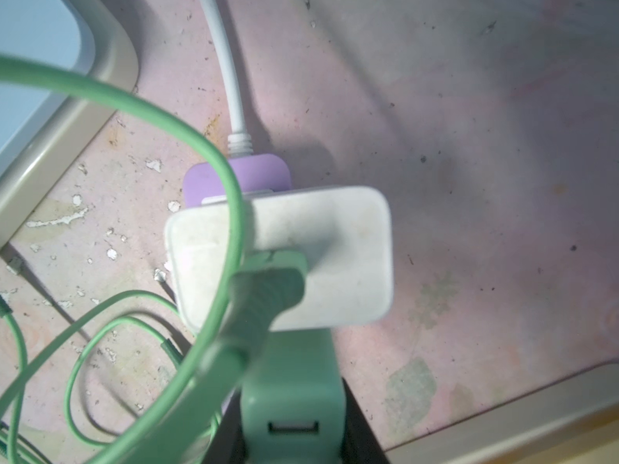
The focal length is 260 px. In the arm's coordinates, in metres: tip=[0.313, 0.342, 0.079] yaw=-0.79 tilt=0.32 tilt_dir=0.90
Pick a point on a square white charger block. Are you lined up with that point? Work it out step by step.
Square white charger block: at (333, 224)
Going straight down, the gripper lands at: (287, 388)
Offset right in the picture ≈ 0.012 m
Offset up in the picture ≈ 0.057 m
Picture right, in the arm's axes = (cos(yaw), sin(yaw)) = (cos(-0.79), sin(-0.79)) = (0.704, -0.710)
Picture up, in the arm's axes = (-sin(yaw), cos(yaw)) = (0.710, 0.704)
Move = offset right × picture right + offset up × picture up = 0.012 × (0.704, -0.710) + 0.057 × (0.710, 0.704) = (0.049, 0.032) m
New position = tip + move = (0.313, 0.342) + (0.049, 0.032) = (0.362, 0.374) m
Length of the move = √(0.049² + 0.032²) = 0.059 m
Lined up (within 0.02 m)? 0.059 ≥ 0.02, so no
